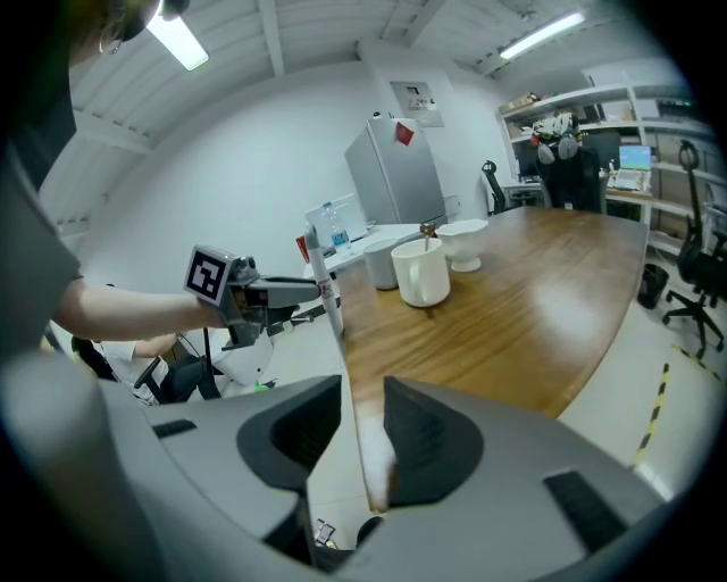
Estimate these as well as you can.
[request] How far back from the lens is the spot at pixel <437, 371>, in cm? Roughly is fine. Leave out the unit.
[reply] 17
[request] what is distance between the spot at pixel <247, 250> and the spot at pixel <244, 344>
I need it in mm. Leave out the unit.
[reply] 1704
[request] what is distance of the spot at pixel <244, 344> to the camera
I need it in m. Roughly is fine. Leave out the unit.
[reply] 0.23
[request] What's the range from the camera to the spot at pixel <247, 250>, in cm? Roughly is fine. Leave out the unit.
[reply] 153
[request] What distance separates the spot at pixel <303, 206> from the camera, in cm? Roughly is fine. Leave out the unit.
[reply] 152
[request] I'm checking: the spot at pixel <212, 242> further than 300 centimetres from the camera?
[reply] Nope.
